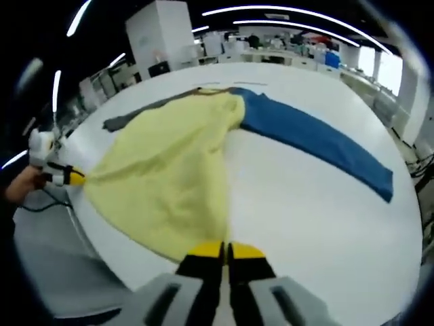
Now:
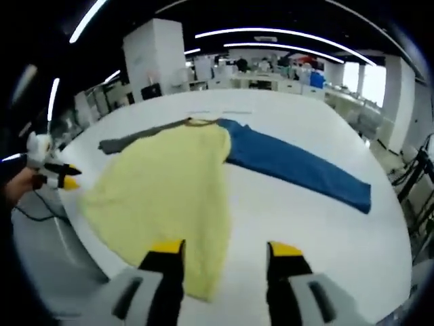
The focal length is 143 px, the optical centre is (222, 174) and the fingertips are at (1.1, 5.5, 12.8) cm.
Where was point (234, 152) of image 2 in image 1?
[249, 119]
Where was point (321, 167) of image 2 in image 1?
[342, 142]
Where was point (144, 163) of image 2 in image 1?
[148, 135]
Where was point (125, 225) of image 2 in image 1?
[126, 203]
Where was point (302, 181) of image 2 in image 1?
[322, 154]
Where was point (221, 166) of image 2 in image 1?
[234, 134]
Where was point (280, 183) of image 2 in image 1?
[297, 153]
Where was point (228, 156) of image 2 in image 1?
[241, 122]
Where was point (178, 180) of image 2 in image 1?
[184, 151]
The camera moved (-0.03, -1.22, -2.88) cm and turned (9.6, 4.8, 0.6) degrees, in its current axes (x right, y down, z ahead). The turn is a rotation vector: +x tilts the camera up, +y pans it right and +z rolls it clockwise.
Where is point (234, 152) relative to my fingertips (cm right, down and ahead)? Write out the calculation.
Match in image 1: (249, 119)
Lens distortion: small
With the camera's turn undone = (249, 119) rotated by (-9.6, -4.8, -0.6) degrees = (235, 145)
Parallax in y = 145 - 152 = -7 px, too small to triangulate
Depth by eye: about 28.3 cm
Right of the camera: about 2.4 cm
Down from the camera: about -4.2 cm
Offset = (right, down, depth) - fingertips = (2.4, -4.2, 28.3) - (1.1, 5.5, 12.8) = (1.3, -9.7, 15.5) cm
Between the fingers? no
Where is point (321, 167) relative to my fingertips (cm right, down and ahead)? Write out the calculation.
Match in image 1: (342, 142)
Lens distortion: too large to triangulate
Depth by eye: about 23.1 cm
Right of the camera: about 19.3 cm
Down from the camera: about -1.3 cm
Offset = (right, down, depth) - fingertips = (19.3, -1.3, 23.1) - (1.1, 5.5, 12.8) = (18.2, -6.8, 10.3) cm
Between the fingers? no
